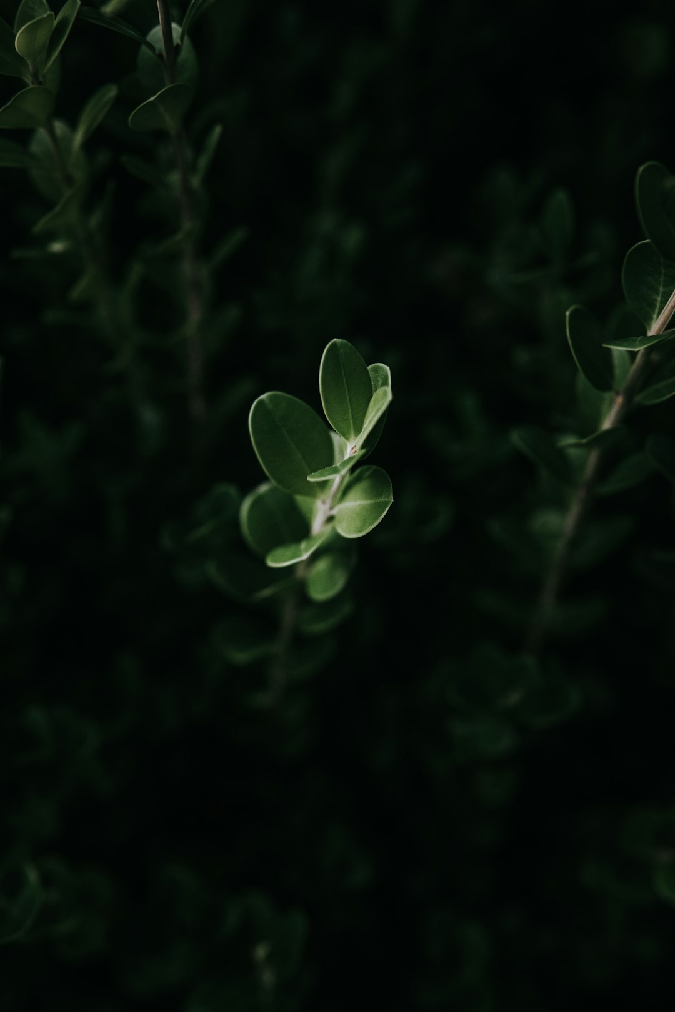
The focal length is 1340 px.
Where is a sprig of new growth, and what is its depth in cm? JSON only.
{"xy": [309, 513], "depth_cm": 24.7}
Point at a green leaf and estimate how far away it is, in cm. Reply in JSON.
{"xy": [289, 441], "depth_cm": 22.7}
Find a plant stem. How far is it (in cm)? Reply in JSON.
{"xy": [294, 600], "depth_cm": 26.9}
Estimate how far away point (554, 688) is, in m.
0.304
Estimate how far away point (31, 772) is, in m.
0.303
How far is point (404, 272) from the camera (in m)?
0.365
